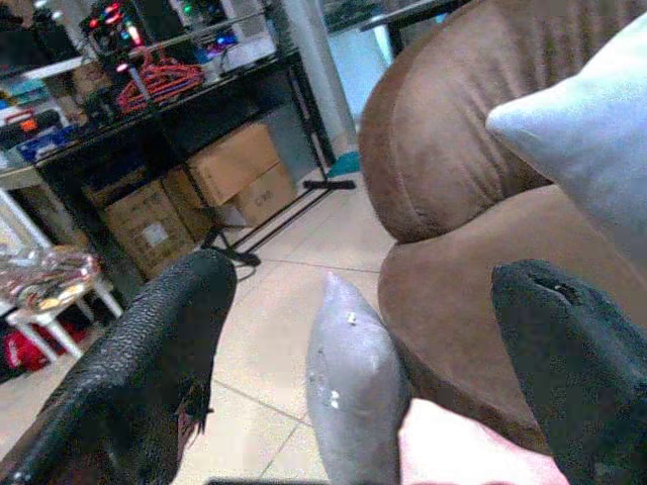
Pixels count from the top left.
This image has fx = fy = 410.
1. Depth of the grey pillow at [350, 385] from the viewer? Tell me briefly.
537 mm or so.
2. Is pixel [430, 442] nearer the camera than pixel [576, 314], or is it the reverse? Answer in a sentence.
It's pixel [576, 314].
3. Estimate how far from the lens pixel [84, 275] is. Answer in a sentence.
I'd estimate 1444 mm.
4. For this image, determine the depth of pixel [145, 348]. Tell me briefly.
Roughly 63 mm.
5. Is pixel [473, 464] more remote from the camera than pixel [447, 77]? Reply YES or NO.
NO.
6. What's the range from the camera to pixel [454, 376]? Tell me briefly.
489 mm or so.
